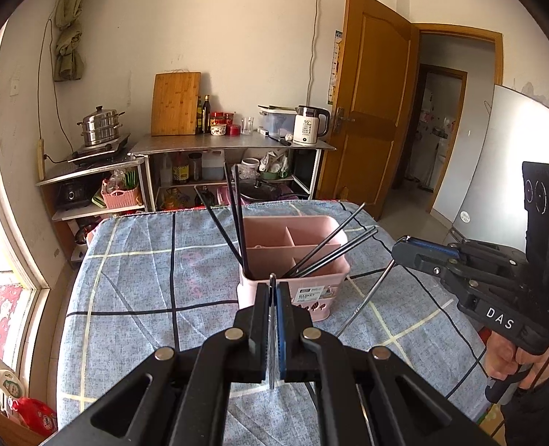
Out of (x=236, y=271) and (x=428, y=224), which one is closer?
(x=236, y=271)

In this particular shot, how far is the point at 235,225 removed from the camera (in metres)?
0.239

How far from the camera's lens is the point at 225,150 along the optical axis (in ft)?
5.020

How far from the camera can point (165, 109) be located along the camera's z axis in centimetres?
120.9

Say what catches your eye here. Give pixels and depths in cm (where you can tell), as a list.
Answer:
- pink organizer [267,260]: 30.4 cm
- thin metal chopstick [271,345]
- worktop [128,272]: 36.3 cm

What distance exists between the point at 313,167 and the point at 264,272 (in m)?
1.224

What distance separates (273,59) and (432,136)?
3.161 m

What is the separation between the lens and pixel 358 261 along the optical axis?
0.471 metres

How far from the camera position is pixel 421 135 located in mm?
2863

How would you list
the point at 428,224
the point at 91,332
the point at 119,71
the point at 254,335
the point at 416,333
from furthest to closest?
the point at 428,224, the point at 119,71, the point at 416,333, the point at 91,332, the point at 254,335

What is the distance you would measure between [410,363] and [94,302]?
0.550 m

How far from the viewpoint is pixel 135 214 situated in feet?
1.715

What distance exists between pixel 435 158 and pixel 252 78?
3.579m

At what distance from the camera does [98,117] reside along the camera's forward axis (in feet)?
2.794

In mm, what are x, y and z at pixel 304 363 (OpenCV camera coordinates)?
(10, 49, 67)

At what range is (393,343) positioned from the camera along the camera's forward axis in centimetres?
30.0

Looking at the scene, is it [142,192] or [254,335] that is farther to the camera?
[142,192]

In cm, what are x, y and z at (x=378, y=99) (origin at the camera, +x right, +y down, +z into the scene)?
(76.0, -91.2, 134.9)
